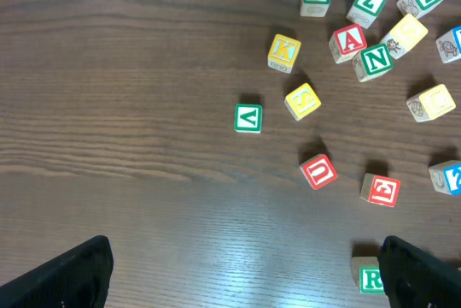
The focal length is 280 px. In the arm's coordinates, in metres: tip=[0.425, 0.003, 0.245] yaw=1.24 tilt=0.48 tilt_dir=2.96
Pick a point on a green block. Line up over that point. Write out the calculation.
Green block: pixel (249, 116)
Where the gripper would land: (258, 185)
Gap right in the picture ≈ -0.010 m
Gap up in the picture ≈ 0.080 m
Picture right, in the arm's axes = (cos(yaw), sin(yaw)) = (cos(1.24), sin(1.24)) = (0.325, 0.946)
Picture up, in the arm's axes = (-sin(yaw), cos(yaw)) = (-0.946, 0.325)
Move = gap right · picture right + gap up · picture up = -0.010 · (0.325, 0.946) + 0.080 · (-0.946, 0.325) = (-0.079, 0.017) m
Target = tip + move = (0.425, 0.003) + (-0.079, 0.017) = (0.346, 0.020) m
Distance to move = √((-0.079)² + 0.017²) = 0.081 m
Lined up to begin with (within 0.02 m)? 0.081 ≥ 0.02, so no
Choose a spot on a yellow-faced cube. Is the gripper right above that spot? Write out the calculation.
Yellow-faced cube: pixel (281, 56)
Where the gripper would land: (258, 185)
Gap right in the picture ≈ 0.026 m
Gap up in the picture ≈ 0.149 m
Picture right, in the arm's axes = (cos(yaw), sin(yaw)) = (cos(1.24), sin(1.24)) = (0.325, 0.946)
Picture up, in the arm's axes = (-sin(yaw), cos(yaw)) = (-0.946, 0.325)
Move = gap right · picture right + gap up · picture up = 0.026 · (0.325, 0.946) + 0.149 · (-0.946, 0.325) = (-0.133, 0.073) m
Target = tip + move = (0.425, 0.003) + (-0.133, 0.073) = (0.292, 0.076) m
Distance to move = √((-0.133)² + 0.073²) = 0.152 m
Lined up (within 0.02 m)? 0.152 ≥ 0.02, so no
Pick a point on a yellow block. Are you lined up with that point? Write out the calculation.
Yellow block: pixel (408, 32)
Where the gripper would land: (258, 185)
Gap right in the picture ≈ 0.163 m
Gap up in the picture ≈ 0.171 m
Picture right, in the arm's axes = (cos(yaw), sin(yaw)) = (cos(1.24), sin(1.24)) = (0.325, 0.946)
Picture up, in the arm's axes = (-sin(yaw), cos(yaw)) = (-0.946, 0.325)
Move = gap right · picture right + gap up · picture up = 0.163 · (0.325, 0.946) + 0.171 · (-0.946, 0.325) = (-0.109, 0.210) m
Target = tip + move = (0.425, 0.003) + (-0.109, 0.210) = (0.316, 0.213) m
Distance to move = √((-0.109)² + 0.210²) = 0.237 m
Lined up (within 0.02 m)? 0.237 ≥ 0.02, so no
